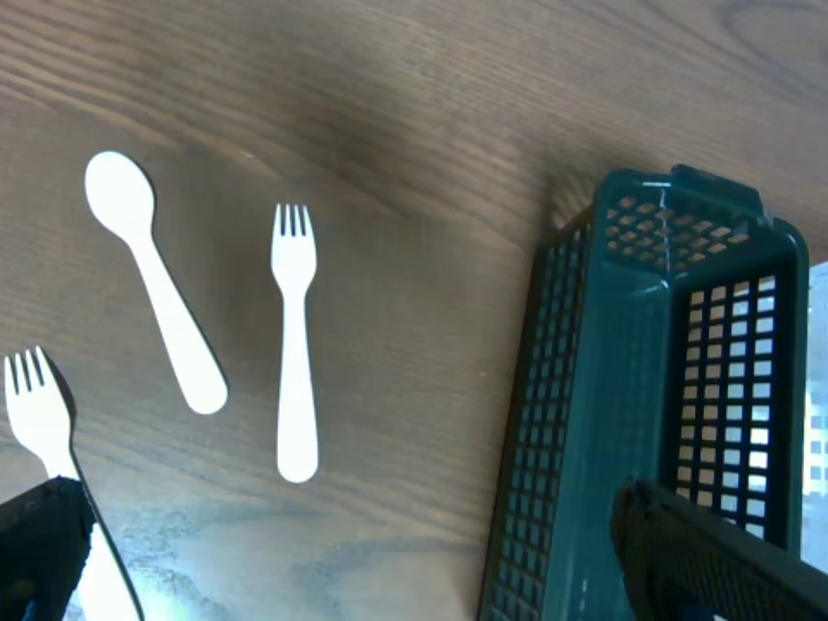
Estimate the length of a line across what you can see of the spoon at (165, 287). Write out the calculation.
Physical span ≈ 15.9 cm
Edges: (99, 154), (223, 402)
Span in the image = √((223 − 99)² + (402 − 154)²) = 277 px
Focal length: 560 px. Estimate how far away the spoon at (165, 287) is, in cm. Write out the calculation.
Depth = focal length × physical span ÷ span in the image = 560 × 15.9 ÷ 277 = 32.1 cm
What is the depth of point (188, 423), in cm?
30.3
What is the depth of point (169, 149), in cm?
32.9
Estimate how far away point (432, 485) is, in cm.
32.3
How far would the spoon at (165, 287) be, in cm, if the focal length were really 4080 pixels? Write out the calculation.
Depth = focal length × physical span ÷ span in the image = 4080 × 15.9 ÷ 277 = 234.2 cm
